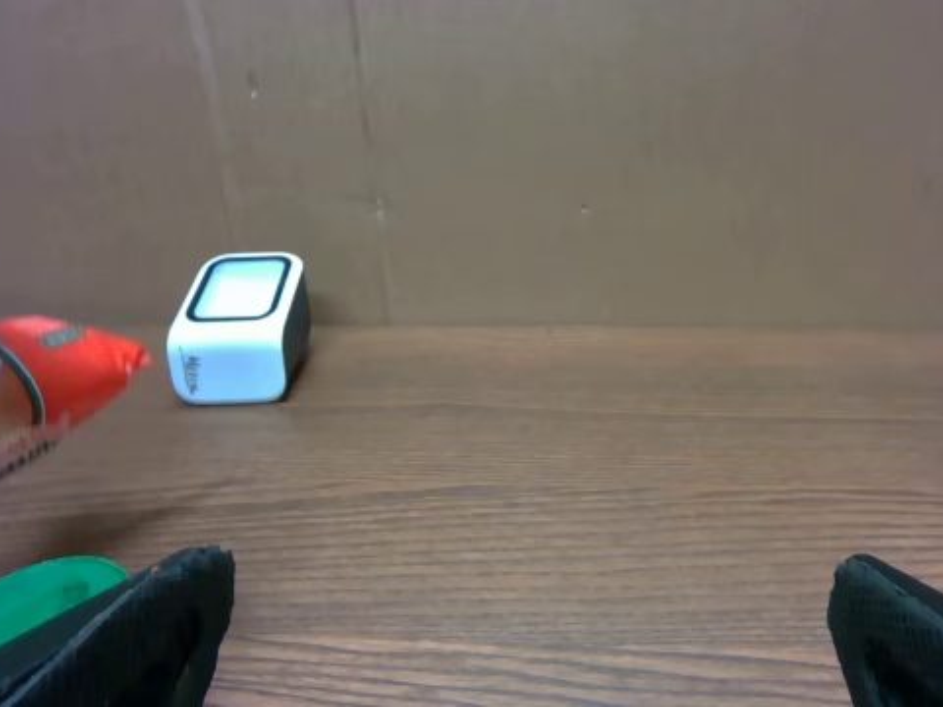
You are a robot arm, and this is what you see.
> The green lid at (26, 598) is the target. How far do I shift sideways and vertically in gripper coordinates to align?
It's 179 mm left and 102 mm down.
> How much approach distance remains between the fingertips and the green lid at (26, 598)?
Something like 94 mm.
